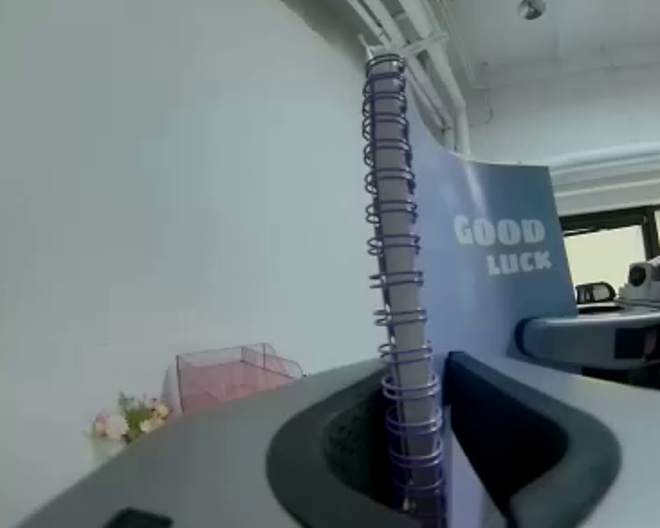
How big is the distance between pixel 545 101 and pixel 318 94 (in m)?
1.94

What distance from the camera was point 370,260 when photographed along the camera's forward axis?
1643 millimetres

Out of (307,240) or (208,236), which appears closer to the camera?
(208,236)

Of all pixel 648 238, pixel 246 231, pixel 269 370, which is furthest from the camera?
pixel 648 238

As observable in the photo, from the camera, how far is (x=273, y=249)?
1.15 meters

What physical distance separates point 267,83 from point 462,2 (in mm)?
1623

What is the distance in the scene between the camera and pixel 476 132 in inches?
76.28

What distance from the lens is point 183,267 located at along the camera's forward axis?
0.88 meters

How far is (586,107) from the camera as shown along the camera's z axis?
131.1 cm

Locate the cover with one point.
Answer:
(498, 278)

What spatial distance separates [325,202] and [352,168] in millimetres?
337

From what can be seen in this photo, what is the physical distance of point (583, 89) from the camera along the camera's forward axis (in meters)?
1.31

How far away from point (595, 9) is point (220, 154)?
2714mm

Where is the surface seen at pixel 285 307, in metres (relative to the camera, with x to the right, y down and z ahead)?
(-0.183, 0.178, 1.180)

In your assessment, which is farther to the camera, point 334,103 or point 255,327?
point 334,103

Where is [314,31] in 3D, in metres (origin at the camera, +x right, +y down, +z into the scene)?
(-0.184, -1.288, 1.265)

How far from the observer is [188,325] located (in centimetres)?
88.5

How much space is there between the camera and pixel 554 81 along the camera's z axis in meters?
1.48
